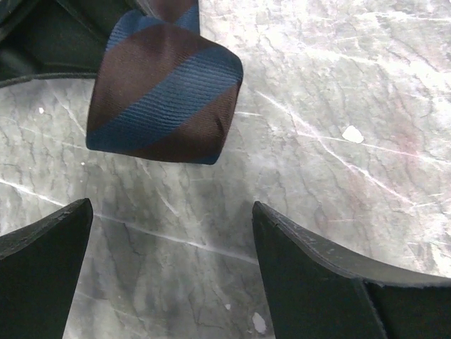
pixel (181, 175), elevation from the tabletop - 0.0 centimetres
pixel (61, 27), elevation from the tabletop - 5.4 centimetres
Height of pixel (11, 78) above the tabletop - 4.8 centimetres
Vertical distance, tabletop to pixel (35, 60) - 4.7 centimetres
